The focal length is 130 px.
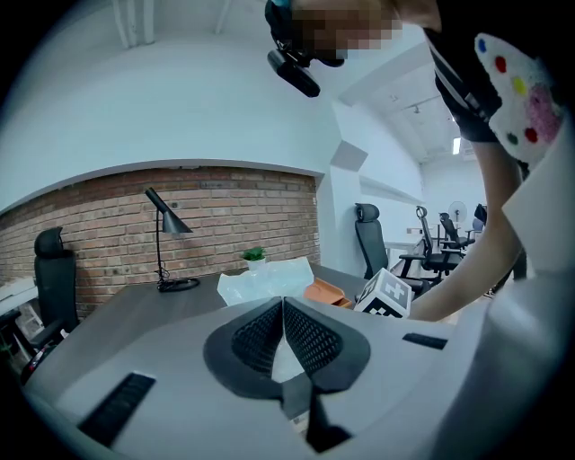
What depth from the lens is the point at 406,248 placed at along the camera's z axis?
3.791 ft

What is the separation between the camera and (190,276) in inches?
28.18

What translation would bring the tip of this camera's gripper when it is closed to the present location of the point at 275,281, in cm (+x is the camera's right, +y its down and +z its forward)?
(-1.9, -0.7, 0.4)

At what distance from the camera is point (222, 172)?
2.657ft

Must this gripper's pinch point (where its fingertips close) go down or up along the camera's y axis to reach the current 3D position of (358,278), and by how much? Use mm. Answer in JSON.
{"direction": "down", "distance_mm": 186}

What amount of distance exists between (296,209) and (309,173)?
0.323 metres

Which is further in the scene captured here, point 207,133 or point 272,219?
point 272,219

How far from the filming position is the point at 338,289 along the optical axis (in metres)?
0.369

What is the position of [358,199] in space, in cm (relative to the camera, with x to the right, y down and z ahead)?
(68.1, -28.6, 120.5)

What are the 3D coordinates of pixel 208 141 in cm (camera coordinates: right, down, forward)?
(-46.2, -51.5, 64.3)

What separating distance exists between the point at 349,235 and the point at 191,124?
1404 mm

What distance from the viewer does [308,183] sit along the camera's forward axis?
116.9 centimetres

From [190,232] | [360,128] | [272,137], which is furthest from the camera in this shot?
[360,128]

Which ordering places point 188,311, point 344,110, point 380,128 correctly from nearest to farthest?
point 188,311, point 344,110, point 380,128

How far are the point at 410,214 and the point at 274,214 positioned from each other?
12.936ft

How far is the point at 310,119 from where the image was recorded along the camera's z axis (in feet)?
3.351

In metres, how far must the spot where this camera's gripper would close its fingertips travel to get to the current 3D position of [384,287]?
0.157

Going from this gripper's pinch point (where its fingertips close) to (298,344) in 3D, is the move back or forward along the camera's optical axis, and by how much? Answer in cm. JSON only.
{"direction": "back", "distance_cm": 2.7}

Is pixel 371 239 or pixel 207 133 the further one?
pixel 371 239

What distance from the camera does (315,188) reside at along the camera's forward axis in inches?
47.35

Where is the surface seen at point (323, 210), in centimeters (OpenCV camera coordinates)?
(31.1, -16.4, 115.1)

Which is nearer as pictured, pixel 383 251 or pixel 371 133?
pixel 383 251

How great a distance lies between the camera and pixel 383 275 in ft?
0.637

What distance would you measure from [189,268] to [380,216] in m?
2.452

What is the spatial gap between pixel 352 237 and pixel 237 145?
1146 mm

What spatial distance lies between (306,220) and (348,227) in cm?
36.7

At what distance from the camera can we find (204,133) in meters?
0.625
